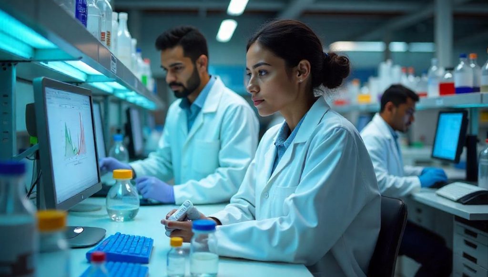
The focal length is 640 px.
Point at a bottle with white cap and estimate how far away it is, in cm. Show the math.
Pixel: (124, 41)
Opposite edges: (122, 13), (127, 67)
Apparent size = sqrt((127 - 122)^2 + (67 - 13)^2) = 54 px
Real size: about 20.5 cm
Depth = focal length * real size / apparent size = 640 * 20.5 / 54 = 243.0 cm
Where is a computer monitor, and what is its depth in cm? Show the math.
Pixel: (66, 152)
Opposite edges: (58, 82), (78, 245)
Apparent size = sqrt((78 - 58)^2 + (245 - 82)^2) = 164 px
Real size: about 39.6 cm
Depth = focal length * real size / apparent size = 640 * 39.6 / 164 = 154.5 cm
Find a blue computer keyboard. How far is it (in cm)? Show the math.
Pixel: (125, 248)
Opposite edges: (86, 252), (151, 248)
Apparent size = sqrt((151 - 86)^2 + (252 - 248)^2) = 65 px
Real size: about 15.3 cm
Depth = focal length * real size / apparent size = 640 * 15.3 / 65 = 150.6 cm
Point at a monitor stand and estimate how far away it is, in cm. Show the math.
Pixel: (83, 236)
Opposite edges: (66, 237), (104, 234)
Apparent size = sqrt((104 - 66)^2 + (237 - 234)^2) = 38 px
Real size: about 9.6 cm
Depth = focal length * real size / apparent size = 640 * 9.6 / 38 = 161.7 cm
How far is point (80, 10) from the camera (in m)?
1.58
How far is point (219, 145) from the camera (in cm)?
233.1
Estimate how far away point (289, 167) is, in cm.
169.9
